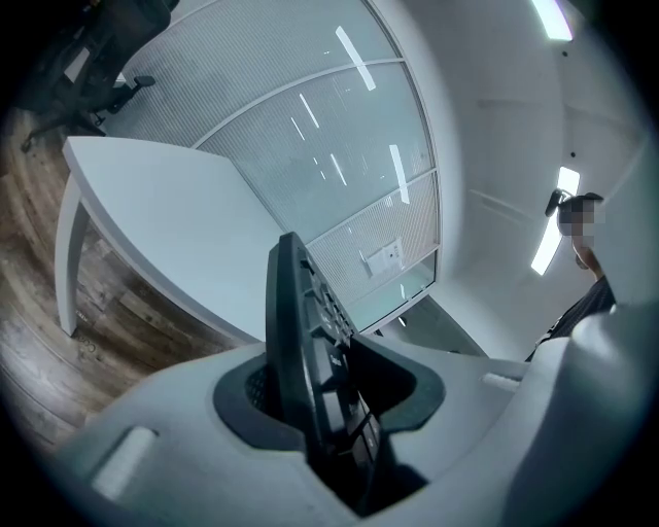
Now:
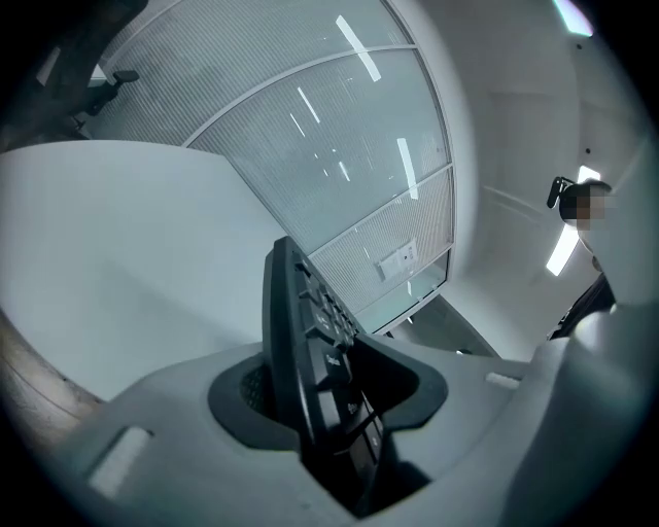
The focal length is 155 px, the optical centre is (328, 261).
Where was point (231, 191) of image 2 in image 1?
[236, 187]
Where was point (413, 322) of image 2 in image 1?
[405, 322]
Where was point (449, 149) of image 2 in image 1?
[433, 154]
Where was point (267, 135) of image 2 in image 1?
[267, 141]
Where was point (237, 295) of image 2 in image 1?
[238, 252]
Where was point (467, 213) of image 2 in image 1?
[454, 216]
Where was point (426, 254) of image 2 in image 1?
[413, 254]
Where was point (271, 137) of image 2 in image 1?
[271, 143]
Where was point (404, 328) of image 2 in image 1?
[393, 327]
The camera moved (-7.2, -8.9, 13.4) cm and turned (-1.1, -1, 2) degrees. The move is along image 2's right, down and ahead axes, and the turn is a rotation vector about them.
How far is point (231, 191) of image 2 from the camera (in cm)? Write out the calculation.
Same point in image 1: (236, 187)
Lens distortion: too large to triangulate
Depth ≈ 53.1 cm
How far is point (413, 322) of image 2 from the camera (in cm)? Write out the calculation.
Same point in image 1: (405, 322)
Lens distortion: too large to triangulate
Depth ≈ 339.8 cm
